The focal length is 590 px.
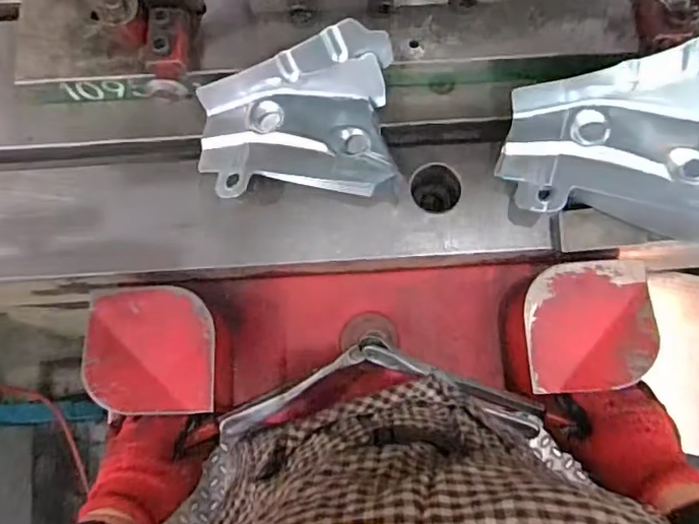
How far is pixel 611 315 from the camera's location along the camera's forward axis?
537 mm

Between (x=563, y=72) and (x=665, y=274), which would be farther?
(x=665, y=274)

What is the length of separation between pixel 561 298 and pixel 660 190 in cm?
12.5

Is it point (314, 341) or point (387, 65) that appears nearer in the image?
point (387, 65)

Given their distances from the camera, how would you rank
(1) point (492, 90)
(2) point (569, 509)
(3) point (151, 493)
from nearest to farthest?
(2) point (569, 509)
(3) point (151, 493)
(1) point (492, 90)

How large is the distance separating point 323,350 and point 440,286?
145mm

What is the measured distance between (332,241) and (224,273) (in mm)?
122

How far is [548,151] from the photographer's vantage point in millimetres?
532

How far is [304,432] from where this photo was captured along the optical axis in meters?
0.476

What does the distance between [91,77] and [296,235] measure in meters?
0.258

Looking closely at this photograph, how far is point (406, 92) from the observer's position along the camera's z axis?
2.000 feet

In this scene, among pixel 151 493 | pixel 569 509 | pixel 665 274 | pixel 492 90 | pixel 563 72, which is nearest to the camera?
pixel 569 509

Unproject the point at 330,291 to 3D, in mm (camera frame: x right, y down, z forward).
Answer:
(-20, 32, 637)

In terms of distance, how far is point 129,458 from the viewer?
1.660 ft

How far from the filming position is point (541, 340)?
0.534 meters

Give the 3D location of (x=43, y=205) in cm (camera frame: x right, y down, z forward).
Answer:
(-31.0, -5.7, 59.9)

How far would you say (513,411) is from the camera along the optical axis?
0.527 m

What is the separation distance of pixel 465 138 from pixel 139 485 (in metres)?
0.467

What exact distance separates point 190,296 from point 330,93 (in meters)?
0.238

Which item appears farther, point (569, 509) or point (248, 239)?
point (248, 239)

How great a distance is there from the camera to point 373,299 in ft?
2.104

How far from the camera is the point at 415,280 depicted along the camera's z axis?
25.38 inches

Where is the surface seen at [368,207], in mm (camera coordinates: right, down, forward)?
(19, -54, 587)
